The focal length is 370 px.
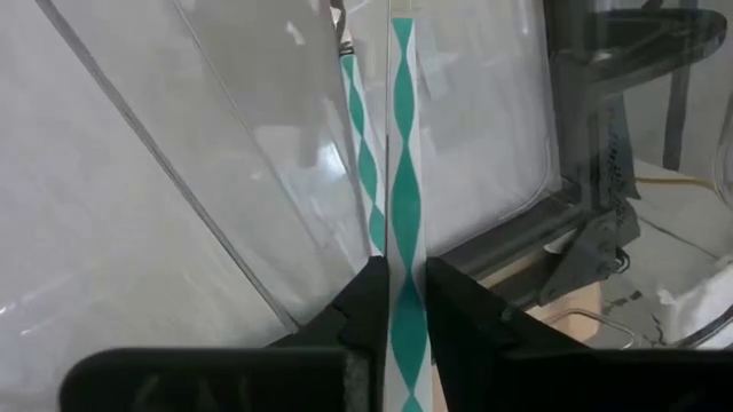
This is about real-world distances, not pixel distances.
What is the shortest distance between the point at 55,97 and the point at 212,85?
0.181ft

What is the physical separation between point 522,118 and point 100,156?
19.2cm

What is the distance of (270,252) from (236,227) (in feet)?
0.075

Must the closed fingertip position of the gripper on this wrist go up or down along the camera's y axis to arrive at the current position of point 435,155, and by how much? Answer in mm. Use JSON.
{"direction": "up", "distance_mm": 44}

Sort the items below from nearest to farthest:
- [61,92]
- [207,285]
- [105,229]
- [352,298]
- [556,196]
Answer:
1. [352,298]
2. [61,92]
3. [105,229]
4. [207,285]
5. [556,196]

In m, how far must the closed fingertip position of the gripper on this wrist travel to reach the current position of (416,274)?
0.012

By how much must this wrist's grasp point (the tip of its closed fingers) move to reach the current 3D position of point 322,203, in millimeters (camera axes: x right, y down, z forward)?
(-34, -21, 78)

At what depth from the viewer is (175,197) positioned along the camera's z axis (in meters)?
0.166

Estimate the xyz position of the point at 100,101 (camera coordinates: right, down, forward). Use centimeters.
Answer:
(-10.3, -4.1, 14.1)

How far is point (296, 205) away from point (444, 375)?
12.0cm

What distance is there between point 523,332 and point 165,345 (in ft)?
0.672

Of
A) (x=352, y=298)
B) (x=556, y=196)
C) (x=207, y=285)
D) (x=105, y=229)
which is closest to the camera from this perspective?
(x=352, y=298)

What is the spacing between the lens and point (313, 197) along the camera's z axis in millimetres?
185

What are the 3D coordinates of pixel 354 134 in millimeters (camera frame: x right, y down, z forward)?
(-6, -34, 171)

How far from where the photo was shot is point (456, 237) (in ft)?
0.692

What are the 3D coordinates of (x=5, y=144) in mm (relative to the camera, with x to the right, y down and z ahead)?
(-137, -24, 139)

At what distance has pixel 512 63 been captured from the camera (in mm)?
170

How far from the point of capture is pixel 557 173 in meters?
0.208

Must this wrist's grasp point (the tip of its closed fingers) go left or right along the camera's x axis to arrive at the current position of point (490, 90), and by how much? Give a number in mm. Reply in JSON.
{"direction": "right", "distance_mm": 47}

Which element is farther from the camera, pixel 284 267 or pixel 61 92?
pixel 284 267

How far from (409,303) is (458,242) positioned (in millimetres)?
123

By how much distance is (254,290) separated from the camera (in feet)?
0.665

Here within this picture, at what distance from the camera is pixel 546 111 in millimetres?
187

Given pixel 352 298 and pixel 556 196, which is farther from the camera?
pixel 556 196

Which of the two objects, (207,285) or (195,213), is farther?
(207,285)

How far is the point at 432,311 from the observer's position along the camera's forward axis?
93mm

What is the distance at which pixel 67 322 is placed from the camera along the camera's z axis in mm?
181
